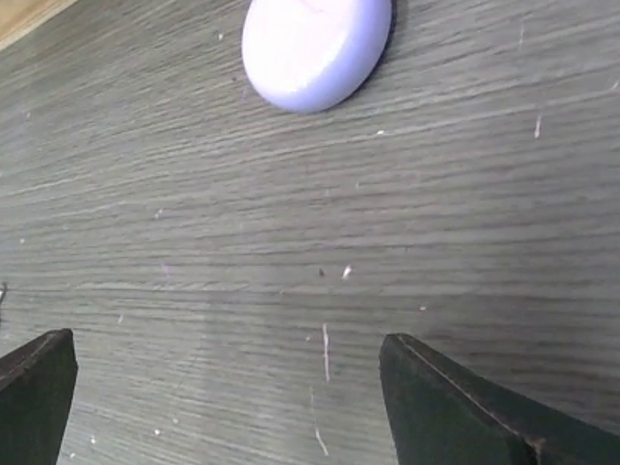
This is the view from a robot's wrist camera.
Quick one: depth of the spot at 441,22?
172mm

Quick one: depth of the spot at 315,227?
188mm

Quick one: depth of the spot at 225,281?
208mm

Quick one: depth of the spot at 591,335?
138mm

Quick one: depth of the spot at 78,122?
284mm

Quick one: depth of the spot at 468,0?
168mm

